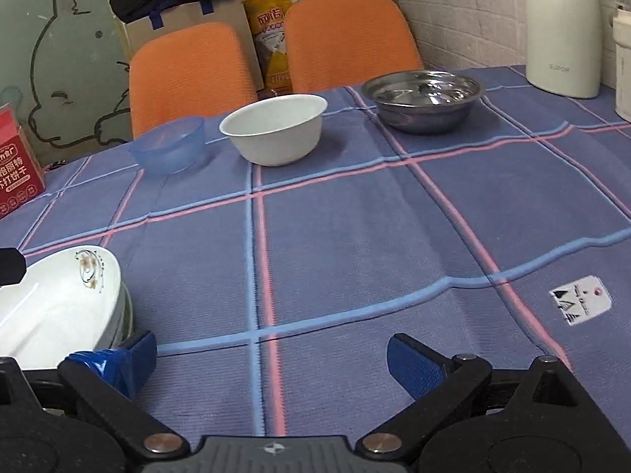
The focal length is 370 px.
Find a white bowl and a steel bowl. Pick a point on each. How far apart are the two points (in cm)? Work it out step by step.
White bowl: at (258, 137), depth ≈ 32.9 cm
Steel bowl: at (417, 89), depth ≈ 39.1 cm
Gap in the image plane ≈ 20.0 cm
Depth gap = 39.1 - 32.9 = 6.2 cm
Straight-line distance = √(gap in the image plane² + depth gap²) = √(20.0² + 6.2²) = 20.9 cm
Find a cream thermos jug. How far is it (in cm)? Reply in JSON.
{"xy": [558, 15], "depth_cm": 32.0}
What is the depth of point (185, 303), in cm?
24.3
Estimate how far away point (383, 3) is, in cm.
83.1
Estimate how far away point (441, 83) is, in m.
0.376
